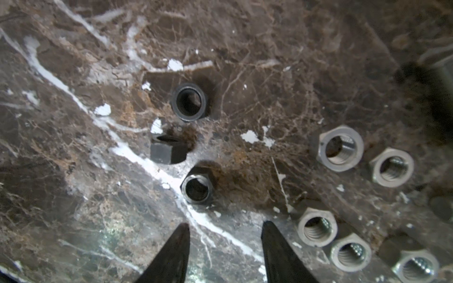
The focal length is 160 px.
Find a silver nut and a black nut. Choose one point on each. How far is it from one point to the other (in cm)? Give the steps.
Silver nut: pixel (390, 165), depth ≈ 9.7 cm
Black nut: pixel (169, 147), depth ≈ 8.8 cm
Gap across the image ≈ 13.2 cm
Depth gap = 9.7 - 8.8 = 0.9 cm
Total distance = √(gap across the image² + depth gap²) = √(13.2² + 0.9²) = 13.2 cm
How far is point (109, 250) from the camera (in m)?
0.130
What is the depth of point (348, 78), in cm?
9.4
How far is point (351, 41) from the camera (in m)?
0.090
